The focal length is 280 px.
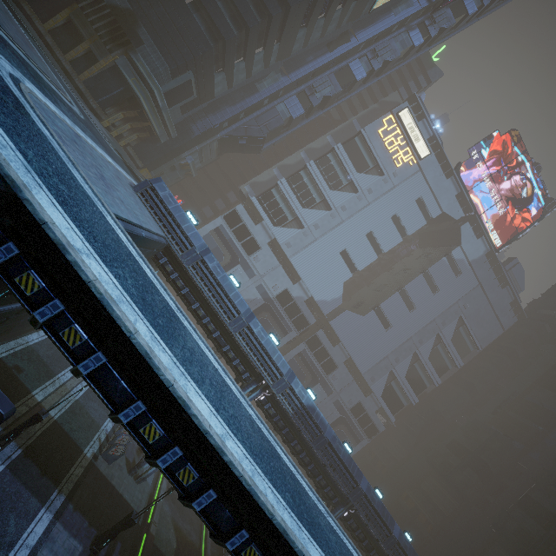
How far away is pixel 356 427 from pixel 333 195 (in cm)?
4319

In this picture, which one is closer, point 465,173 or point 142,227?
point 142,227

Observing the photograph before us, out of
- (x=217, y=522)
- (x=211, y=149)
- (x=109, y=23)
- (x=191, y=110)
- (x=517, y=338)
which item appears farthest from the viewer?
(x=517, y=338)

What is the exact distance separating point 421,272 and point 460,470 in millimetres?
33337

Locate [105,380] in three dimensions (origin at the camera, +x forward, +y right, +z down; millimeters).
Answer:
(5910, -3666, 2189)

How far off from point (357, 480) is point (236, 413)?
2179 centimetres

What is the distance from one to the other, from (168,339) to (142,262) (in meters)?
3.48

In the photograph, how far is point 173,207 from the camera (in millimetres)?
19781

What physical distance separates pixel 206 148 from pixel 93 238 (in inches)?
1540

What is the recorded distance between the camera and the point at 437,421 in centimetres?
5541

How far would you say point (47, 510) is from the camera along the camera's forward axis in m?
14.1

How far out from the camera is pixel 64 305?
18.4 feet

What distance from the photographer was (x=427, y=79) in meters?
67.6

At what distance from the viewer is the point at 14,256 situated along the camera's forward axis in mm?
5414

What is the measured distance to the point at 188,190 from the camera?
57531mm

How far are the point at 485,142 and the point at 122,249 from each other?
2742 inches

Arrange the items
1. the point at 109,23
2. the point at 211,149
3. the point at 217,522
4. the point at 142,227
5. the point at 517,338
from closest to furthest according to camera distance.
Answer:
the point at 217,522, the point at 142,227, the point at 109,23, the point at 211,149, the point at 517,338

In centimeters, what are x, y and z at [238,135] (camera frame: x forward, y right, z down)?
(4031, -573, -2060)

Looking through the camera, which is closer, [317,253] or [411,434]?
[317,253]

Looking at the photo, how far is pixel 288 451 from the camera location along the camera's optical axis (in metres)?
52.1

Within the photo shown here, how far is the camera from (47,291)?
5.61 meters

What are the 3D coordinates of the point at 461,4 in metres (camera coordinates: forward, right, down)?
(46.38, 30.65, -45.58)

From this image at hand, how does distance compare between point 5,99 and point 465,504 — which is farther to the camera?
point 465,504
